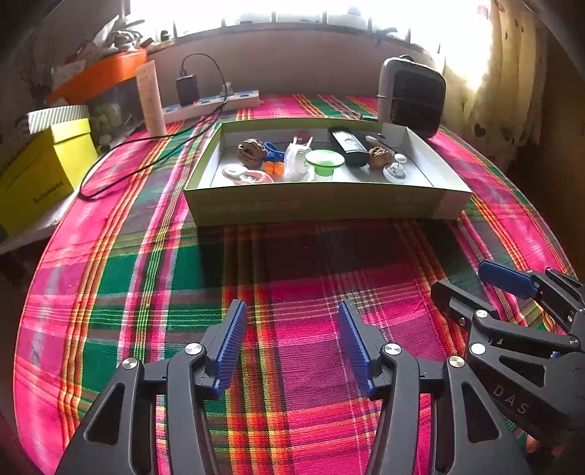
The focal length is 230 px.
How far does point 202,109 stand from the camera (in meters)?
0.368

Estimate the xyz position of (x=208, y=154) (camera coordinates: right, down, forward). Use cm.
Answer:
(-8.0, -9.0, 19.3)

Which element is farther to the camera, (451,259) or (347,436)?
(451,259)

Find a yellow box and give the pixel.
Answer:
(44, 175)

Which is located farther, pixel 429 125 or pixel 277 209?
pixel 429 125

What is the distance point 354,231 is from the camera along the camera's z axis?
0.167 m

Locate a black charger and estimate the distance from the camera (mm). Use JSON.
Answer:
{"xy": [188, 90], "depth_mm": 350}

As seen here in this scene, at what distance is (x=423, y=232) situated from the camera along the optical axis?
0.168m

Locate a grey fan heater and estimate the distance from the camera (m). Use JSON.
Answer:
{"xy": [411, 97], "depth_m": 0.255}

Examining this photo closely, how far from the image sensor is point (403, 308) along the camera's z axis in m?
0.126

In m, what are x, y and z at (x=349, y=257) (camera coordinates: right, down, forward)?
(0.039, 0.006, 0.152)

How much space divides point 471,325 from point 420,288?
54mm

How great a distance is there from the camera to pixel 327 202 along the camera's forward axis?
157mm

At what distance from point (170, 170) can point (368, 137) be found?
0.238 m

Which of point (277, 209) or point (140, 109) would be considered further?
point (140, 109)

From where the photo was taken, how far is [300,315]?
125mm

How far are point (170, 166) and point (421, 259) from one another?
0.937ft

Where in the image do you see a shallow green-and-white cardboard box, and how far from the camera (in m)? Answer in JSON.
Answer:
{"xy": [322, 206], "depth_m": 0.160}

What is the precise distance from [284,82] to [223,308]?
2.053 feet

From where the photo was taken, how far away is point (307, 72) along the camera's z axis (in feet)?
1.605

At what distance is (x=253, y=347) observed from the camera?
113 mm
